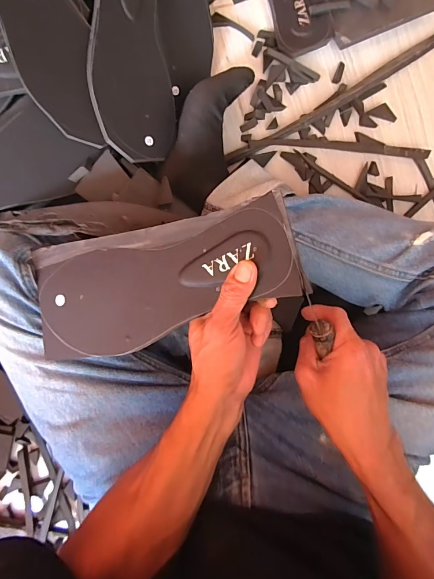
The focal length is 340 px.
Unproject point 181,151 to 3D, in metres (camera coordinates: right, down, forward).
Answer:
(-0.044, -0.173, 0.399)

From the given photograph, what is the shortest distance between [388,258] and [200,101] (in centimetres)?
27.8

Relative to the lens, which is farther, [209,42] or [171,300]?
[209,42]

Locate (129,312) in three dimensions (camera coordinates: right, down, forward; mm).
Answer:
(-81, 20, 310)

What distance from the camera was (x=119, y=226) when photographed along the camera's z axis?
1.105 feet

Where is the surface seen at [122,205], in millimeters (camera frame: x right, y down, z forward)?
(-100, -89, 342)

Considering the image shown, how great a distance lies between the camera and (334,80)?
1.517ft

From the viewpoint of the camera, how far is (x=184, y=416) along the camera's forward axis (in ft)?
0.954

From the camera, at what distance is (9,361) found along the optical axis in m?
0.354

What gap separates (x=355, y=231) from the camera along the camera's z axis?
14.91 inches

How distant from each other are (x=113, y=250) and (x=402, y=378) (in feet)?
1.051

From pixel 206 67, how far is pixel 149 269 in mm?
317

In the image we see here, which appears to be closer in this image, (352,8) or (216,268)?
(216,268)

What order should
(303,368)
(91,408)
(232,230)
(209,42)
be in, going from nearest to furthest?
(232,230) < (303,368) < (91,408) < (209,42)

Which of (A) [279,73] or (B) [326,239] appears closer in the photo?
(B) [326,239]

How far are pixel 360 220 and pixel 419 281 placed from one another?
89 millimetres

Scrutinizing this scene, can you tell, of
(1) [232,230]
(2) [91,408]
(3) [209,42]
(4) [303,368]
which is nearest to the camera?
(1) [232,230]

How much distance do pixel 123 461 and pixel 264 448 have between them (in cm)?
15.2

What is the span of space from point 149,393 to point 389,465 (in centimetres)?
23.0

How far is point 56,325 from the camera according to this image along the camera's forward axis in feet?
1.078

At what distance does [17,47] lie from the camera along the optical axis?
0.298 metres

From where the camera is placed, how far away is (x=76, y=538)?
0.307 metres

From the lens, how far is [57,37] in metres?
0.316
